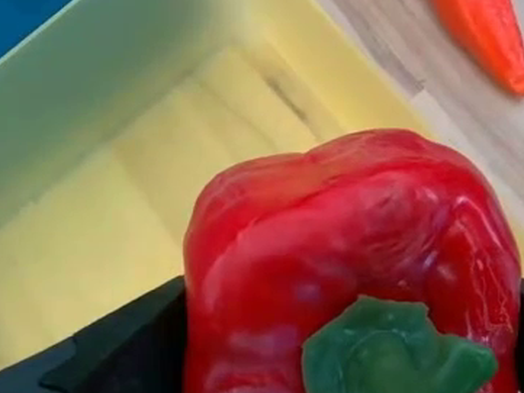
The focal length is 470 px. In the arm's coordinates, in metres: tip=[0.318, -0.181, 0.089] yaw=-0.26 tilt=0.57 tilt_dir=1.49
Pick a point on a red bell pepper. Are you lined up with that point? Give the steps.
Red bell pepper: pixel (351, 298)
Going straight down, the gripper lands at: (345, 296)
Gap right in the picture ≈ 0.001 m
Gap up in the picture ≈ -0.002 m
Picture right, in the arm's axes = (cos(yaw), sin(yaw)) = (cos(-0.26), sin(-0.26)) = (0.966, -0.257)
Picture up, in the arm's axes = (-sin(yaw), cos(yaw)) = (0.257, 0.966)
Move = gap right × picture right + gap up × picture up = 0.001 × (0.966, -0.257) + (-0.002) × (0.257, 0.966) = (0.000, -0.002) m
Goal = tip + move = (0.318, -0.181) + (0.000, -0.002) = (0.318, -0.183) m
Length of the move = √(0.000² + (-0.002)²) = 0.002 m
Lined up (within 0.02 m)? 0.002 < 0.02, so yes
